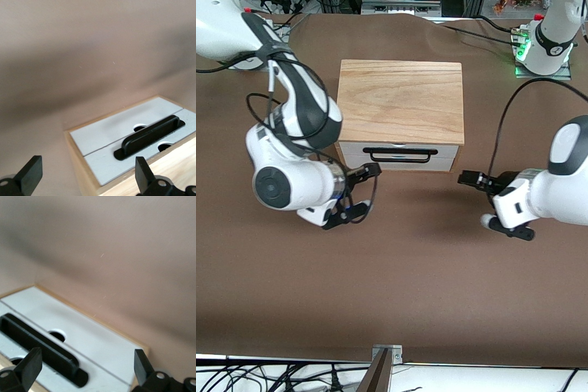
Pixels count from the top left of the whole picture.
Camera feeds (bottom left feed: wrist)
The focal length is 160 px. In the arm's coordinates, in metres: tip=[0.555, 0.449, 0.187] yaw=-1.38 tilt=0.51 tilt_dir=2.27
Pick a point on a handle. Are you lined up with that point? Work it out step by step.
Handle: at (37, 339)
Spot straight below the gripper: (133, 295)
Gap right in the picture ≈ -0.115 m
Gap up in the picture ≈ -0.042 m
Picture right, in the arm's axes = (cos(yaw), sin(yaw)) = (cos(-1.38), sin(-1.38)) = (0.190, -0.982)
Picture up, in the arm's axes = (-sin(yaw), cos(yaw)) = (0.982, 0.190)
Move = gap right * picture right + gap up * picture up = -0.115 * (0.190, -0.982) + (-0.042) * (0.982, 0.190) = (-0.063, 0.105) m
Target = tip + move = (0.555, 0.449) + (-0.063, 0.105) = (0.492, 0.554) m
Length of the move = sqrt((-0.063)^2 + 0.105^2) = 0.122 m
Lined up (within 0.02 m)? 0.122 >= 0.02, so no
